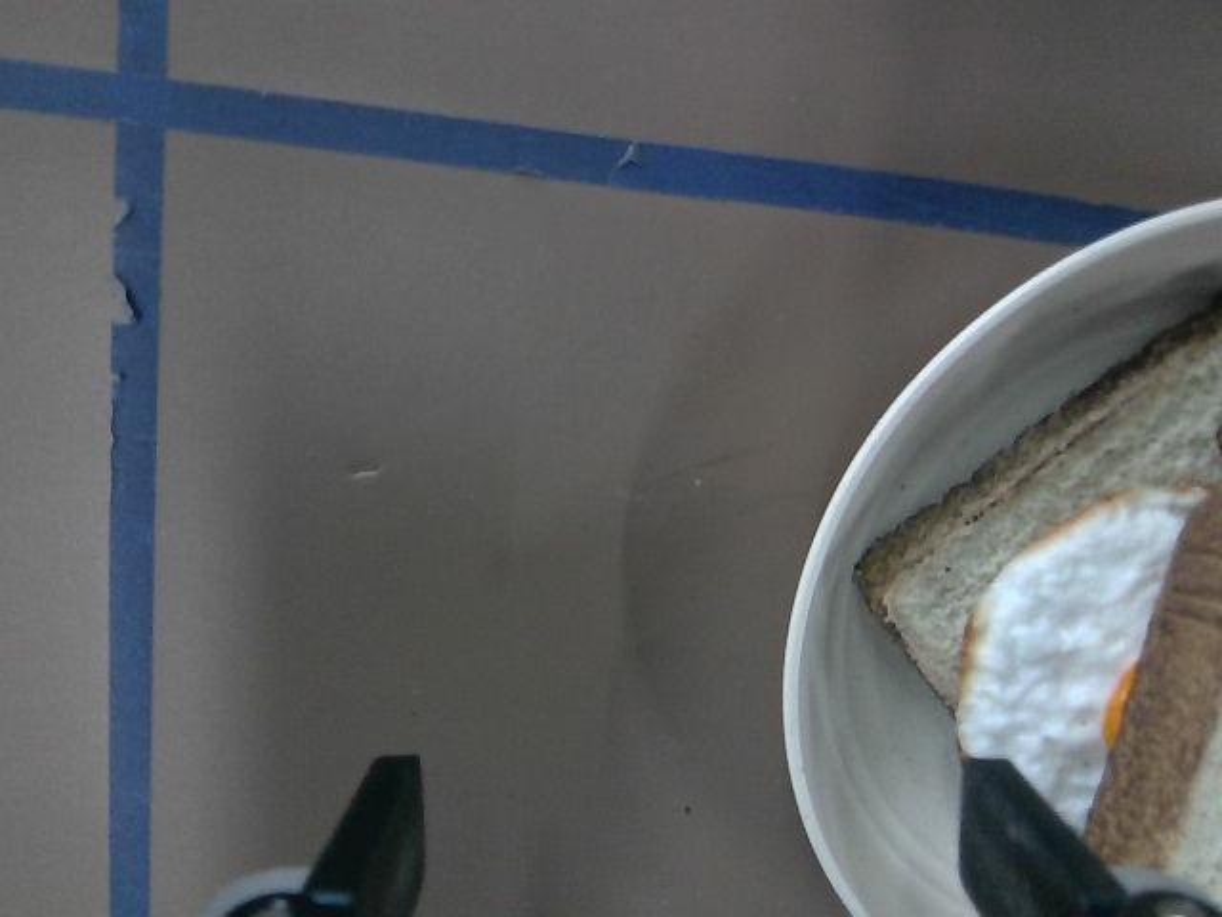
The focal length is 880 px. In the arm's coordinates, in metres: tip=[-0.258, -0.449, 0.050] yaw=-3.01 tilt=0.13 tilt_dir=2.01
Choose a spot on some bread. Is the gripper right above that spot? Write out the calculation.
Bread: pixel (1138, 428)
Where the gripper would land: (659, 654)
Gap right in the image ~ 0.098 m
Gap up in the image ~ 0.057 m
Image right, in the arm's axes = (cos(yaw), sin(yaw)) = (cos(-3.01), sin(-3.01)) = (-0.991, -0.131)
Image up, in the arm's axes = (-sin(yaw), cos(yaw)) = (0.131, -0.991)
Move = gap right * image right + gap up * image up = 0.098 * (-0.991, -0.131) + 0.057 * (0.131, -0.991) = (-0.090, -0.069) m
New position = tip + move = (-0.258, -0.449) + (-0.090, -0.069) = (-0.348, -0.518) m
Length of the move = sqrt((-0.090)**2 + (-0.069)**2) = 0.113 m
Lined up (within 0.02 m)? 0.113 >= 0.02, so no
